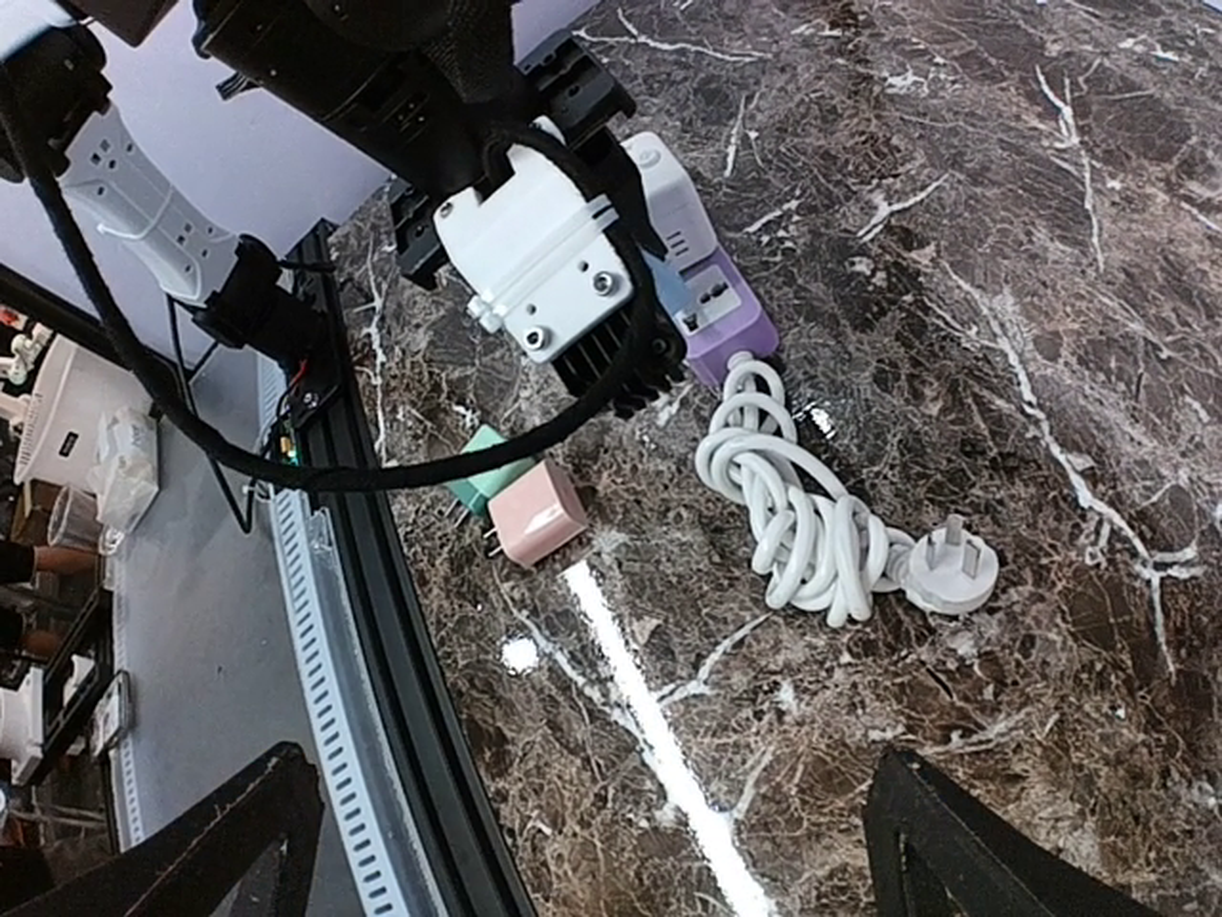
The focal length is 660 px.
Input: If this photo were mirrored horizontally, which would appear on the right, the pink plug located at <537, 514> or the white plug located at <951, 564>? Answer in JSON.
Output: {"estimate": "the pink plug"}
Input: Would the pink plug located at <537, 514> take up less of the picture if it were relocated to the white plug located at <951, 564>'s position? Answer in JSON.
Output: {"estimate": "no"}
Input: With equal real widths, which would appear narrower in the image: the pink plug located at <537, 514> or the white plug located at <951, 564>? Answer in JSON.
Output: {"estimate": "the pink plug"}
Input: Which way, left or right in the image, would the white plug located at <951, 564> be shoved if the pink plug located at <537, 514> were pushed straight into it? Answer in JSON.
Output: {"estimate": "right"}
